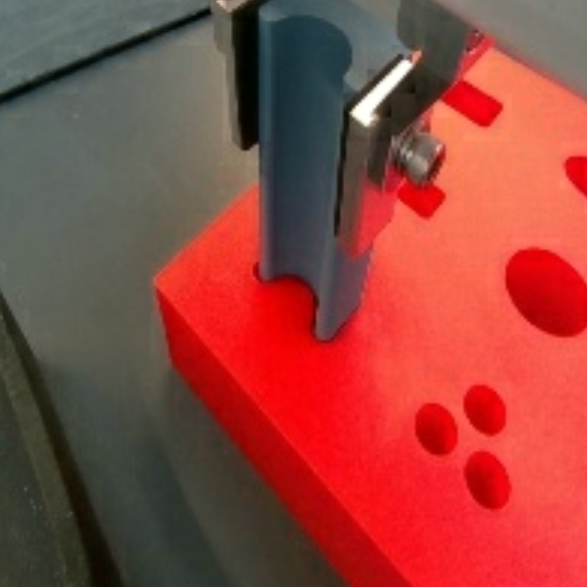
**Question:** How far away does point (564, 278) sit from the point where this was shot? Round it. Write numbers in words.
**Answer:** Twenty-one centimetres

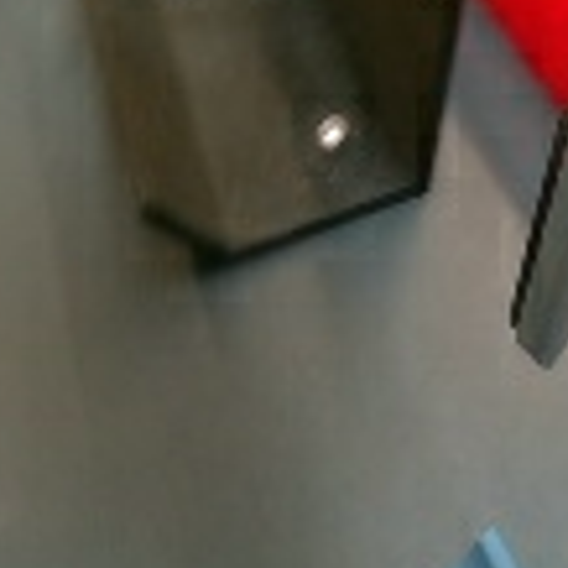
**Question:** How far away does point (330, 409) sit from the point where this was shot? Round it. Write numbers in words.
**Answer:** Twenty-six centimetres

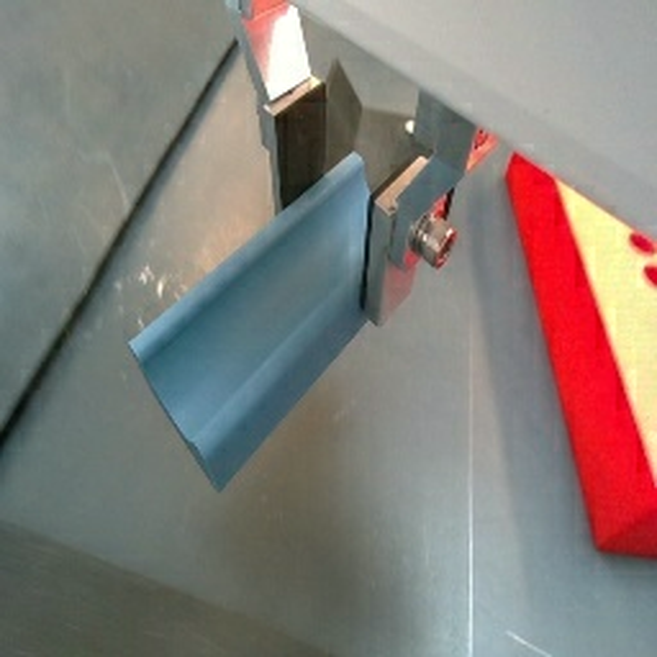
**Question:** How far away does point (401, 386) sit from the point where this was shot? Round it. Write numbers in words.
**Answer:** Twenty-four centimetres

